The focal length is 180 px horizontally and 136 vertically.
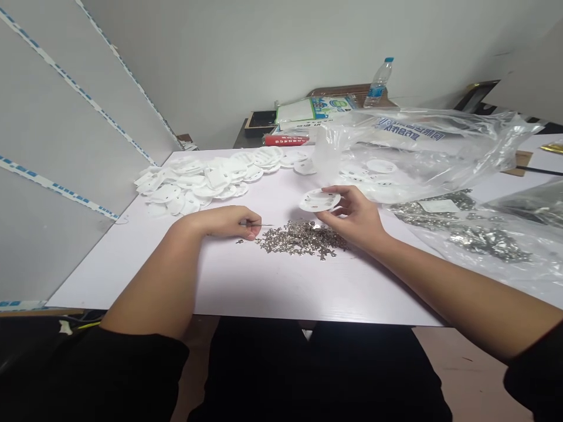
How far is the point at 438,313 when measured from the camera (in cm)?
25.5

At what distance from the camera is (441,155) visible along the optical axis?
0.43 m

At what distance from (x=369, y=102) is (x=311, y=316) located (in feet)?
3.89

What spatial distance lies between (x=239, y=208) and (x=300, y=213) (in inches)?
5.76

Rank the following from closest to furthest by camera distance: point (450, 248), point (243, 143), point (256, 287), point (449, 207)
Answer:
1. point (256, 287)
2. point (450, 248)
3. point (449, 207)
4. point (243, 143)

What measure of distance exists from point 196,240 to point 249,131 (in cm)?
88.9

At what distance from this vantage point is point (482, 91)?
1.02 meters

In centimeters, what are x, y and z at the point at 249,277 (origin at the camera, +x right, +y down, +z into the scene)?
(-5.2, 14.4, 29.5)

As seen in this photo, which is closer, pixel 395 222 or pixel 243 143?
pixel 395 222

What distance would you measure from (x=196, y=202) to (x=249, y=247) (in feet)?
0.60

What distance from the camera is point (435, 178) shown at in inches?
16.99

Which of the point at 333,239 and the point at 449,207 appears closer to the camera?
the point at 333,239

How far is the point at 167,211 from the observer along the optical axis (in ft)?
1.32

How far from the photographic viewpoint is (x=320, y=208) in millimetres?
295

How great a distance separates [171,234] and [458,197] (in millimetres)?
558

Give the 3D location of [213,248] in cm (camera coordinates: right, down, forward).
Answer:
(-12.9, 9.3, 33.7)

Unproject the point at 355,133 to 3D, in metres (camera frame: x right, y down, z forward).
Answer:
(0.174, -0.246, 0.457)

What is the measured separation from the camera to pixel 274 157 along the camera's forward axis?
470 millimetres

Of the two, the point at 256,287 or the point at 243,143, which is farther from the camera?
the point at 243,143

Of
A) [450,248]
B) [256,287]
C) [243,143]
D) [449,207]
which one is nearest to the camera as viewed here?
[256,287]

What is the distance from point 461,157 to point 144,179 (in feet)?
2.33

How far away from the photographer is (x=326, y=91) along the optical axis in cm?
104.6

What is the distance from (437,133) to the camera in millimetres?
471
